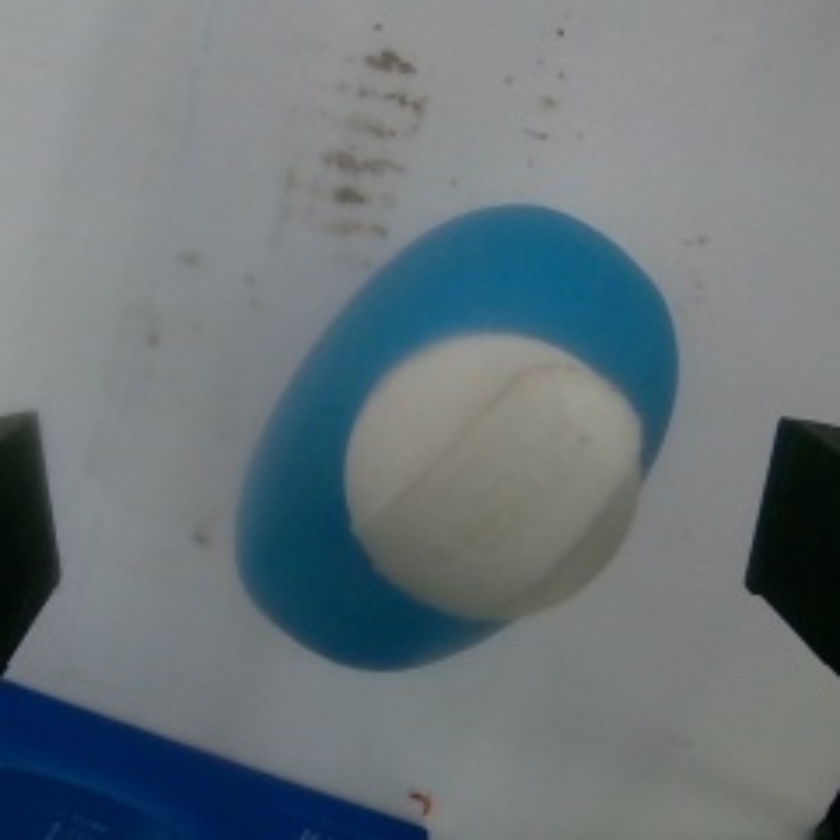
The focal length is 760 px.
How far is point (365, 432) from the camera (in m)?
0.085
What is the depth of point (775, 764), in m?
0.283
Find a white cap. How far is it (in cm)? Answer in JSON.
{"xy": [495, 474], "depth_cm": 7.6}
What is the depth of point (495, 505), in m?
0.076
